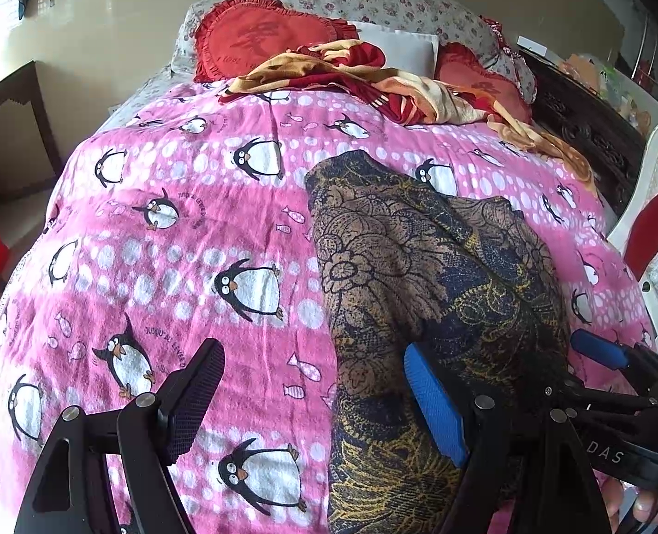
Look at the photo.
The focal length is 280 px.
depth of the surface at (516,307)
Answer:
About 18.3 cm.
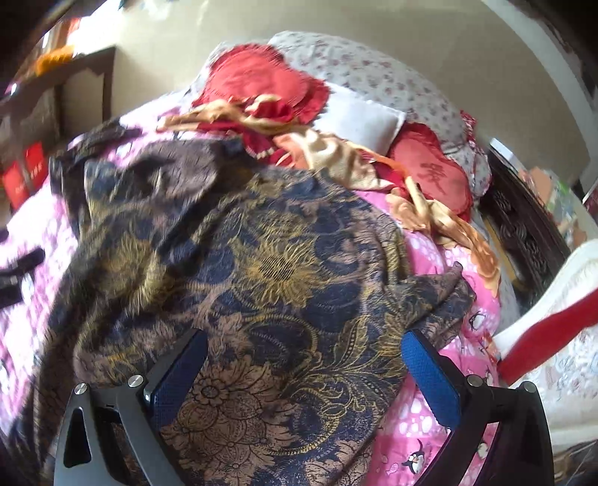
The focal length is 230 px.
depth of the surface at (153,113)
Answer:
About 42.0 cm.
